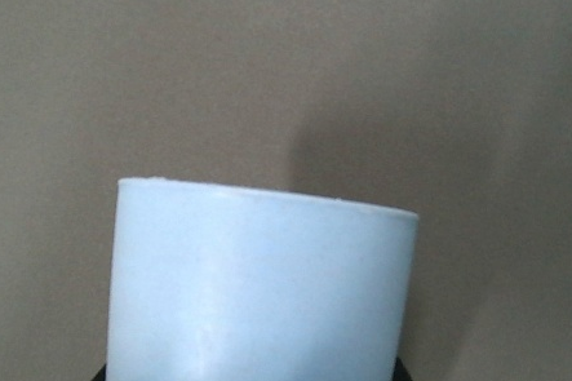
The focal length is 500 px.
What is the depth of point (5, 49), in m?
0.228
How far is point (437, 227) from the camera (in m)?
0.206
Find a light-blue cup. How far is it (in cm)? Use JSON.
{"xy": [257, 301], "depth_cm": 10.2}
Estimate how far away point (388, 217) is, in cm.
10.9
